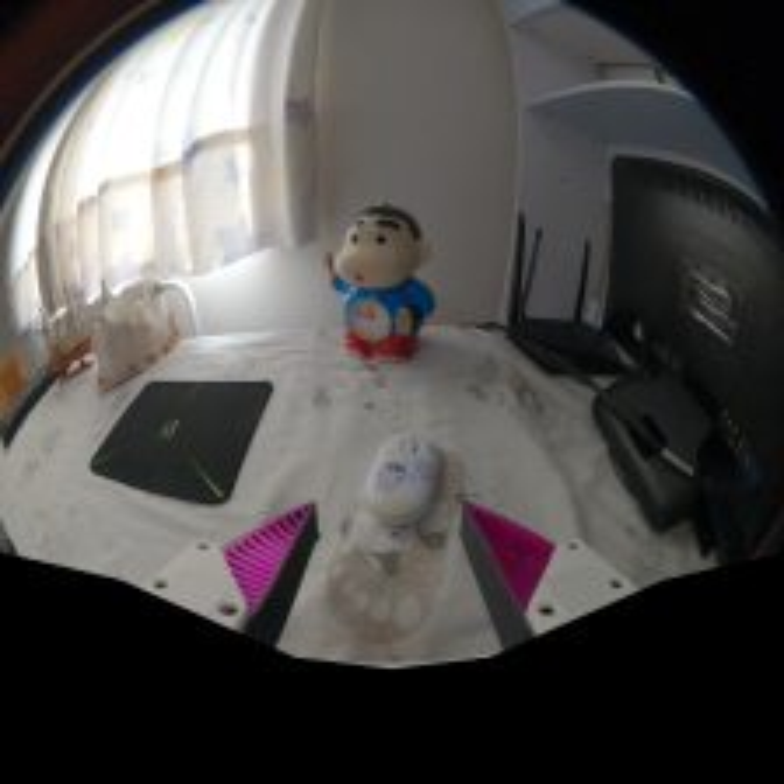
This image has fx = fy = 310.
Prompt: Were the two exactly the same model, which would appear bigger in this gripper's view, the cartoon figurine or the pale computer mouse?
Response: The pale computer mouse.

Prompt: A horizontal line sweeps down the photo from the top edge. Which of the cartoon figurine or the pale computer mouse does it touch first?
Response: The cartoon figurine.

